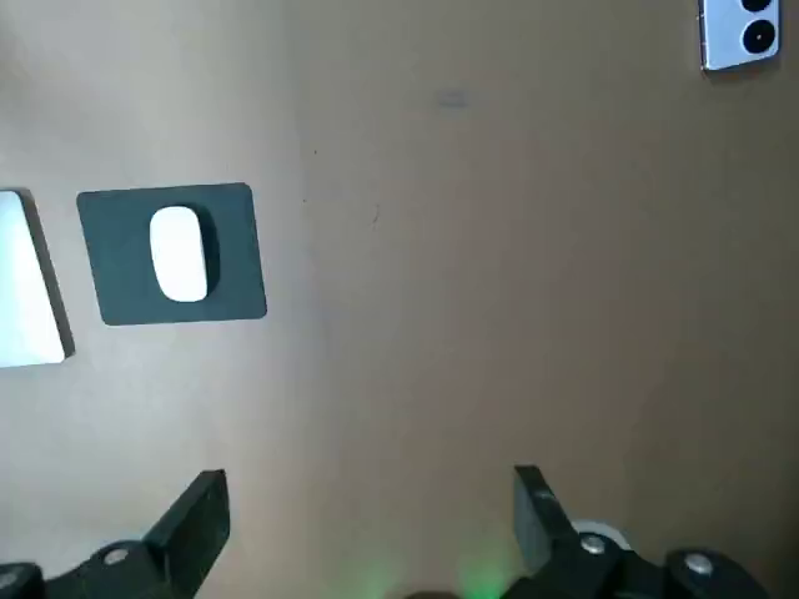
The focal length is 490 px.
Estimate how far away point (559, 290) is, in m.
0.58
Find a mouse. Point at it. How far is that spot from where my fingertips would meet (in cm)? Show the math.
Where the fingertips would meet: pixel (374, 470), depth ≈ 15.6 cm
Mouse: pixel (177, 252), depth ≈ 56.4 cm
Forward = object depth - fingertip depth = 56.4 - 15.6 = 40.8 cm
Right of the fingertips ≈ -25.3 cm
Down from the fingertips ≈ -11.2 cm
Distance = sqrt(forward^2 + right^2 + down^2) = sqrt(40.8^2 + (-25.3)^2 + (-11.2)^2) = 49.3 cm
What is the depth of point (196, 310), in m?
0.60
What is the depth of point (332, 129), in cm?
54.2
